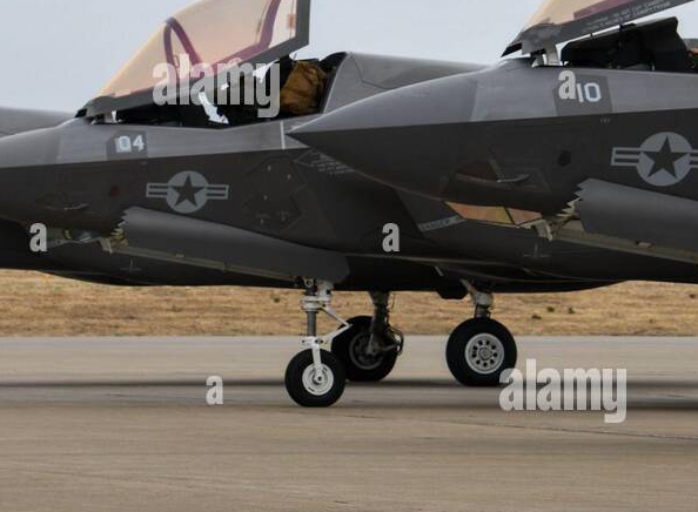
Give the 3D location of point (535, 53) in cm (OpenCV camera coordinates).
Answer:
(138, -151, 1503)

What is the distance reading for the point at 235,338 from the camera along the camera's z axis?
126 ft

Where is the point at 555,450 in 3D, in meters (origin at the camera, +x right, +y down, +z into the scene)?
(1.44, 1.36, 14.37)

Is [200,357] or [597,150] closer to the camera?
[597,150]

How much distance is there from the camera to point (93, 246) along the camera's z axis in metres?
22.5

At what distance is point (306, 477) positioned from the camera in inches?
479

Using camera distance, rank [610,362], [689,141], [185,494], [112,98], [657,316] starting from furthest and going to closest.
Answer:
[657,316]
[610,362]
[112,98]
[689,141]
[185,494]

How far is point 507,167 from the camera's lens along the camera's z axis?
47.8 ft

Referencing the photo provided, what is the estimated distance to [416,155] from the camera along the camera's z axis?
14.7 meters

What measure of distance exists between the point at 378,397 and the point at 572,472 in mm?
8155

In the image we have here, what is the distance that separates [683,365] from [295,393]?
36.9 feet

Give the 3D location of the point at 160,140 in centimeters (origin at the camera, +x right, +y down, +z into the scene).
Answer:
(-191, -117, 2034)

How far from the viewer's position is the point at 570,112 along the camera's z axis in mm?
14538

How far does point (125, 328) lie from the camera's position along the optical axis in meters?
41.1

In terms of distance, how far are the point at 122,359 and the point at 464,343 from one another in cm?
821

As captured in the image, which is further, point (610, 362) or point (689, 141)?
point (610, 362)

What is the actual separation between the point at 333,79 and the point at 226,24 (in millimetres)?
1226

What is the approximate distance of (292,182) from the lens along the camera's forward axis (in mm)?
19778

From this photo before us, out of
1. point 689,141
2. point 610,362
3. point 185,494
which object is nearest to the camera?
point 185,494

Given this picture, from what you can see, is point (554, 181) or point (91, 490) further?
point (554, 181)

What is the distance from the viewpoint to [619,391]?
872 inches

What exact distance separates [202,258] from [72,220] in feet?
6.14

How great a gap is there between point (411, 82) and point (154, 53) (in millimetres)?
2701
